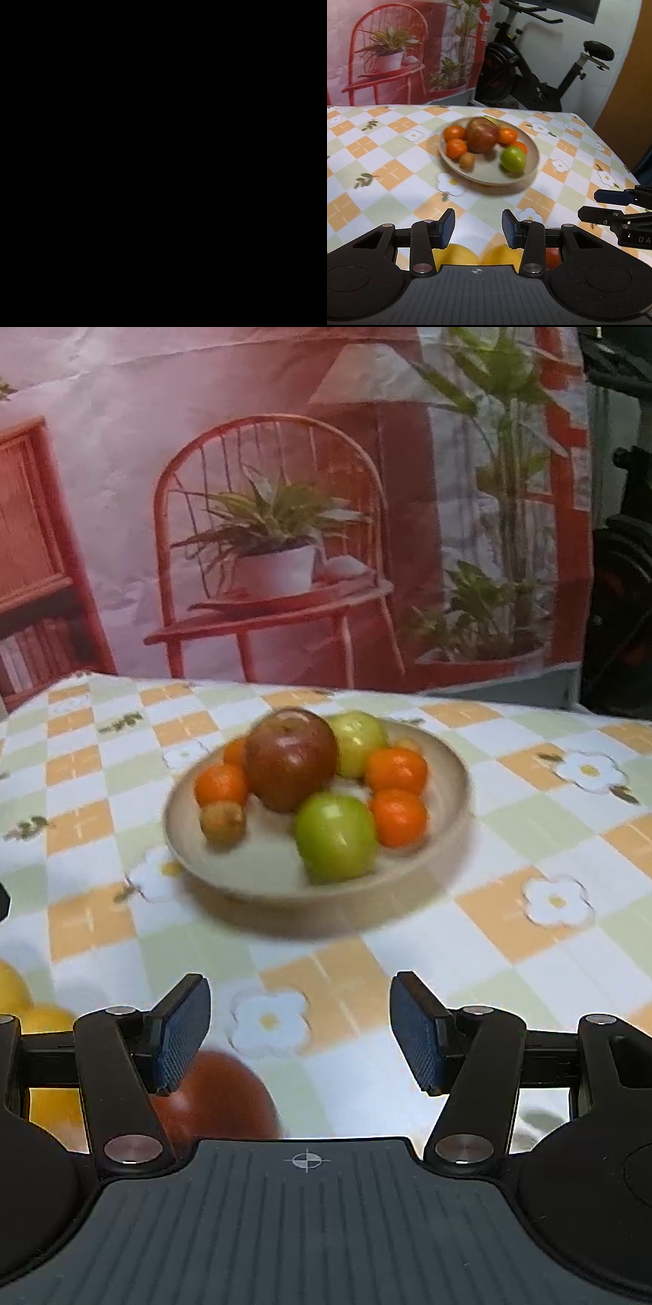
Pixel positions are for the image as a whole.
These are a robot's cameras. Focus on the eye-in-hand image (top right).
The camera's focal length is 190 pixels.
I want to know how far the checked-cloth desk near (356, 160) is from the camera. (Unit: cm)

28.5 centimeters.

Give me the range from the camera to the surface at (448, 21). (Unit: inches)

31.1 inches.

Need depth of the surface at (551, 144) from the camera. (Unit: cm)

45.0 centimeters.

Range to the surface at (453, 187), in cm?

29.5 centimeters.

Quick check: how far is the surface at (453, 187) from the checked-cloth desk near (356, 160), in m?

0.196 meters.

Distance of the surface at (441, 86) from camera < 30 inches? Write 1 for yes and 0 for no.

0

